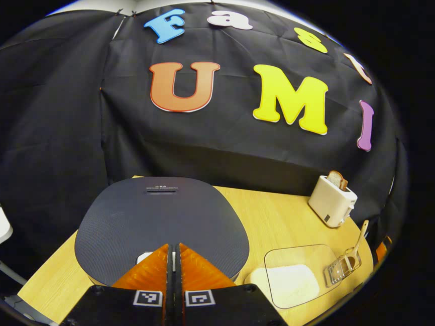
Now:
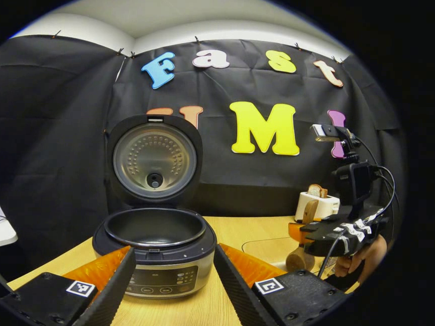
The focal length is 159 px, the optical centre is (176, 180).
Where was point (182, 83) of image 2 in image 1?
[194, 38]
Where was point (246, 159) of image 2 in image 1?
[268, 129]
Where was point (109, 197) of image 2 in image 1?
[108, 159]
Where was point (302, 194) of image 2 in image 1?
[321, 178]
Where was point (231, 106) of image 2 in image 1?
[256, 67]
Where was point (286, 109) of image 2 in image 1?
[318, 84]
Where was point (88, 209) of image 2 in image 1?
[85, 177]
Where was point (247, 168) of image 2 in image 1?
[268, 139]
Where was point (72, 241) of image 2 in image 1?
[75, 213]
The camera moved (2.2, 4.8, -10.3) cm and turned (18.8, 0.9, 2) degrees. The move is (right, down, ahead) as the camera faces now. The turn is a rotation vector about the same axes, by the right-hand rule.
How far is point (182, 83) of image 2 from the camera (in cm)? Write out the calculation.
Same point in image 1: (194, 38)
Lens distortion: too large to triangulate
Estimated depth ≈ 74.2 cm
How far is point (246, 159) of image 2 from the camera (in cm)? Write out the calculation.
Same point in image 1: (268, 129)
Lens distortion: too large to triangulate
Estimated depth ≈ 66.1 cm
